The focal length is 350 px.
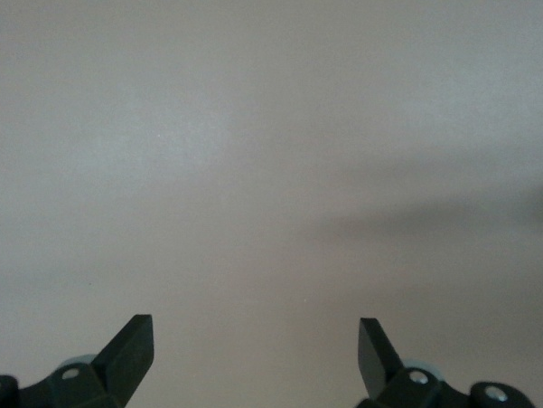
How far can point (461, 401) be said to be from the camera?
10.0cm

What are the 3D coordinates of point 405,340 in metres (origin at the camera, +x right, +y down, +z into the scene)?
(0.225, 0.230, 0.582)

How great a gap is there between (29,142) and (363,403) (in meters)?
0.630

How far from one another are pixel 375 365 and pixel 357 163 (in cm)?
44.6

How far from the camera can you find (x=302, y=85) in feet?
1.725

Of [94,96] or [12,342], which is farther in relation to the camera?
[12,342]

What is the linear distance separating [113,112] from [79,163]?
97 millimetres

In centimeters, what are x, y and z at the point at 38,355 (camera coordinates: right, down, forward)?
(-40.1, 26.0, 60.3)

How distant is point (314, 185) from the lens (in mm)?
548

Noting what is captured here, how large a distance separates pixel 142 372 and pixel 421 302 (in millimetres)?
532

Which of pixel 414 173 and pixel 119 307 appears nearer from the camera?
pixel 414 173

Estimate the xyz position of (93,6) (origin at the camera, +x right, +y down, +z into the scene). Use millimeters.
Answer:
(-262, -290, 516)

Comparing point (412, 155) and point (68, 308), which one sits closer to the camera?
point (412, 155)

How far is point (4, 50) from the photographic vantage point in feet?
1.737

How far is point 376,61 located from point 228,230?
1.123 feet

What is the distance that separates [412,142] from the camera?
534mm

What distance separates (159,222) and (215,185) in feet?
0.356

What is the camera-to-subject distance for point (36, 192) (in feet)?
1.841

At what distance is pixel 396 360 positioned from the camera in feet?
0.380

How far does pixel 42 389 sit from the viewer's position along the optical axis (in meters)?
0.104

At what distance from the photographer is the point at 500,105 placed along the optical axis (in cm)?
52.3
